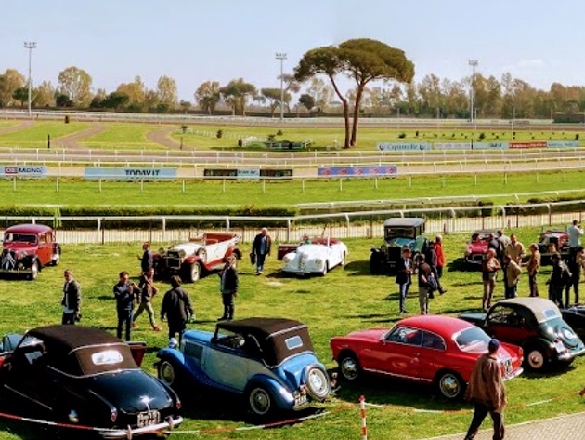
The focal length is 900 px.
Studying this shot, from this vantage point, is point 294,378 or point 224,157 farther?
point 224,157

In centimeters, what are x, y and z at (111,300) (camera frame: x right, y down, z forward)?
(-461, 204, 2309)

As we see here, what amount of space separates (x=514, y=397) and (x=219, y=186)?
3598 centimetres

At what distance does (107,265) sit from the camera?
90.3 feet

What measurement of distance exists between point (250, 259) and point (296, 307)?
6104 millimetres

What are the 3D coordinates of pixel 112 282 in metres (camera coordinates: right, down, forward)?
(-4.99, 1.73, 25.14)

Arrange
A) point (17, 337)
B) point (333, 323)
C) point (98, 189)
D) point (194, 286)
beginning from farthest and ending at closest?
point (98, 189) > point (194, 286) > point (333, 323) > point (17, 337)

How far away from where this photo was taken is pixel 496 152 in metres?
76.9

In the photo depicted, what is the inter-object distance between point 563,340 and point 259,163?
156 feet

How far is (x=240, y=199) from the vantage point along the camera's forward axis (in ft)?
144

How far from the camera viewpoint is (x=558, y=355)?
16031 millimetres

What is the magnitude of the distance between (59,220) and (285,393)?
21.4 m

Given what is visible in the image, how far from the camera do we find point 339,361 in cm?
1593

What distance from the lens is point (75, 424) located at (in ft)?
40.6

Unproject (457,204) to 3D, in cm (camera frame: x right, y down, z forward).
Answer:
(710, -68, 3897)

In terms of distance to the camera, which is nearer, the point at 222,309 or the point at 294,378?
the point at 294,378

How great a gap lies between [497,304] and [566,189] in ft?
112

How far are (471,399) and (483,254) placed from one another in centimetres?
1502

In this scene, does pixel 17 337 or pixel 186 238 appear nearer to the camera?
pixel 17 337

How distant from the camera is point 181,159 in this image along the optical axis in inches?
2527

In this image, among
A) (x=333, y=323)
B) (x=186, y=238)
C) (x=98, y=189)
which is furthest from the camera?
(x=98, y=189)

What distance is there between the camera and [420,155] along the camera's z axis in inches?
2717

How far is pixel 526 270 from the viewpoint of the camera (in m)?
26.6
